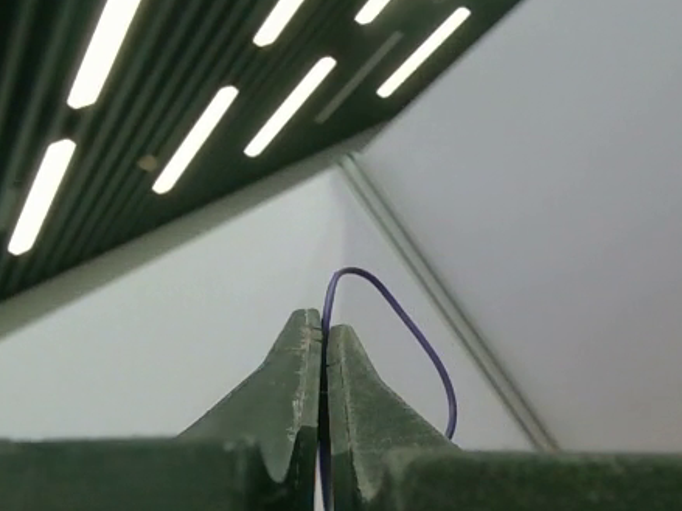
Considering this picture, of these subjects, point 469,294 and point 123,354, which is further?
point 469,294

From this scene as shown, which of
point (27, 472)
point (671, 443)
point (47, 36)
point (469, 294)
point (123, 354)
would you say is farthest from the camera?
point (47, 36)

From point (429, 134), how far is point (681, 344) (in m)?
0.435

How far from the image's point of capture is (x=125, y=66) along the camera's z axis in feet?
6.407

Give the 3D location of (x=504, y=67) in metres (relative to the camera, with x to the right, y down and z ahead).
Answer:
(0.210, -0.242, 0.865)

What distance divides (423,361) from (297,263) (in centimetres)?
24.1

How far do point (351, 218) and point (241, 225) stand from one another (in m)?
0.194

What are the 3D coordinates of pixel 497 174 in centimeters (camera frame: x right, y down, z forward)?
(21.6, -11.2, 93.0)

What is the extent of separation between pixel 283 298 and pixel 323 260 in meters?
0.099

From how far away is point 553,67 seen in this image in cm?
82.7

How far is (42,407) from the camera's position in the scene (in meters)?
0.693

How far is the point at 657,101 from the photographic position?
77.0 centimetres

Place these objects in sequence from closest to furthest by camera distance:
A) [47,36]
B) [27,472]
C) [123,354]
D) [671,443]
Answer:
[27,472]
[123,354]
[671,443]
[47,36]

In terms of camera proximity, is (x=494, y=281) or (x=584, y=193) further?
(x=494, y=281)

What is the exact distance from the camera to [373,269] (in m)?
1.030

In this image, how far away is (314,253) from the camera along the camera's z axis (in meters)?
0.978

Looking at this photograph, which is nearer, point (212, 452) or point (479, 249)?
point (212, 452)

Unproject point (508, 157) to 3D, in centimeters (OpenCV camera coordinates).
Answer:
(22.6, -13.2, 90.9)

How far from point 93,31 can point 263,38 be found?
0.617 metres

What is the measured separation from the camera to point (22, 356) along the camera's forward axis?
2.305 feet

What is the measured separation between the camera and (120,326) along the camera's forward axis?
0.774 m

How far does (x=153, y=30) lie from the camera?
1.868 meters

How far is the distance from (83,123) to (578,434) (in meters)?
1.760
